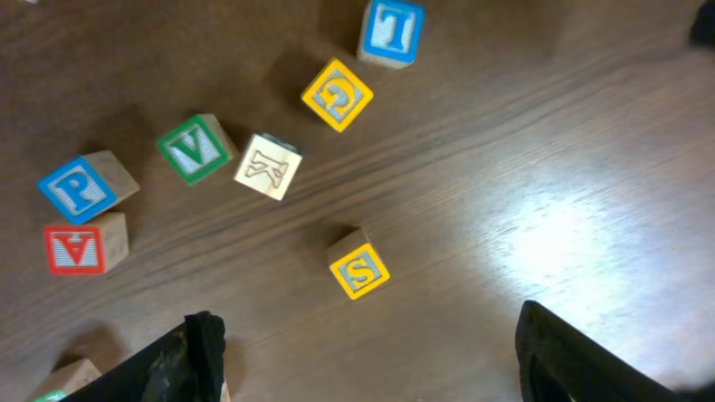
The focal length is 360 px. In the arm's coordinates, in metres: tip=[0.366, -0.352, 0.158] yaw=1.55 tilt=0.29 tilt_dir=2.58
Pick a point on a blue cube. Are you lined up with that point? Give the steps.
Blue cube: pixel (393, 17)
Spot straight below the gripper: (321, 202)
Gap right in the image ≈ 0.039 m
Gap up in the image ≈ 0.110 m
Image right, in the arm's axes = (cos(yaw), sin(yaw)) = (cos(1.55), sin(1.55)) = (0.021, 1.000)
Image up, in the arm's axes = (-sin(yaw), cos(yaw)) = (-1.000, 0.021)
Move = gap right × image right + gap up × image up = 0.039 × (0.021, 1.000) + 0.110 × (-1.000, 0.021) = (-0.109, 0.041) m
New position = tip + move = (0.366, -0.352) + (-0.109, 0.041) = (0.257, -0.311) m
Distance to move = √((-0.109)² + 0.041²) = 0.116 m
Lined up (within 0.02 m)? 0.116 ≥ 0.02, so no
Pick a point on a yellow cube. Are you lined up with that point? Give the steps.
Yellow cube: pixel (336, 95)
Spot straight below the gripper: (321, 202)
Gap right in the image ≈ 0.008 m
Gap up in the image ≈ 0.068 m
Image right, in the arm's axes = (cos(yaw), sin(yaw)) = (cos(1.55), sin(1.55)) = (0.021, 1.000)
Image up, in the arm's axes = (-sin(yaw), cos(yaw)) = (-1.000, 0.021)
Move = gap right × image right + gap up × image up = 0.008 × (0.021, 1.000) + 0.068 × (-1.000, 0.021) = (-0.068, 0.009) m
New position = tip + move = (0.366, -0.352) + (-0.068, 0.009) = (0.298, -0.343) m
Distance to move = √((-0.068)² + 0.009²) = 0.069 m
Lined up (within 0.02 m)? 0.069 ≥ 0.02, so no
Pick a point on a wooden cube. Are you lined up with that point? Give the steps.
Wooden cube: pixel (91, 184)
Spot straight below the gripper: (321, 202)
Gap right in the image ≈ -0.127 m
Gap up in the image ≈ 0.019 m
Image right, in the arm's axes = (cos(yaw), sin(yaw)) = (cos(1.55), sin(1.55)) = (0.021, 1.000)
Image up, in the arm's axes = (-sin(yaw), cos(yaw)) = (-1.000, 0.021)
Move = gap right × image right + gap up × image up = -0.127 × (0.021, 1.000) + 0.019 × (-1.000, 0.021) = (-0.022, -0.127) m
New position = tip + move = (0.366, -0.352) + (-0.022, -0.127) = (0.344, -0.479) m
Distance to move = √((-0.022)² + (-0.127)²) = 0.129 m
Lined up (within 0.02 m)? 0.129 ≥ 0.02, so no
